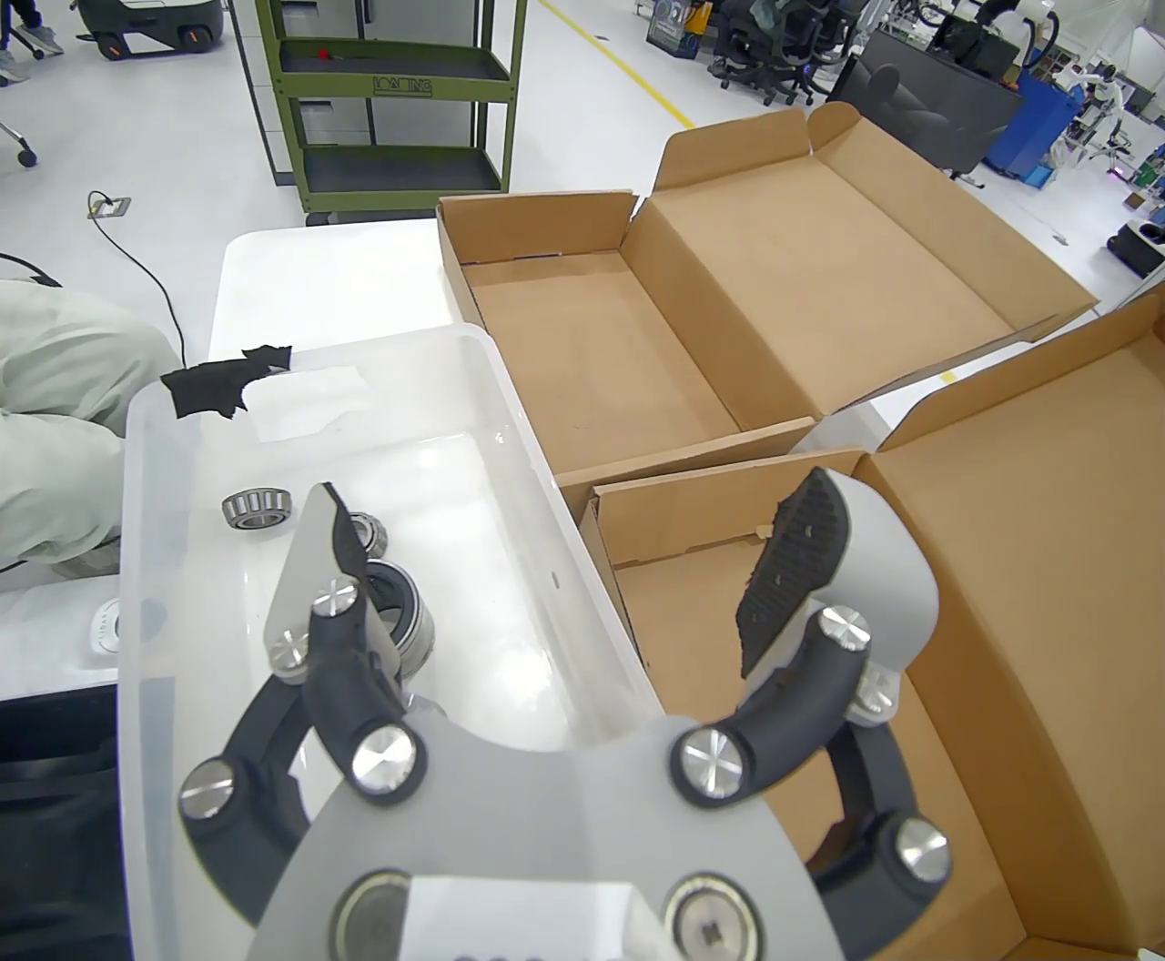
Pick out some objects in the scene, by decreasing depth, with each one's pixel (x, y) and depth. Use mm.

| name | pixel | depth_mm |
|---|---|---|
| black office chair | [764, 64] | 2911 |
| black office chair | [833, 45] | 2751 |
| green metal cart | [329, 179] | 1303 |
| open cardboard box | [779, 272] | 383 |
| white plastic bin | [427, 433] | 335 |
| metal roller bearing | [371, 533] | 280 |
| metal roller bearing | [251, 509] | 260 |
| black tape | [217, 387] | 235 |
| metal roller bearing | [393, 593] | 216 |

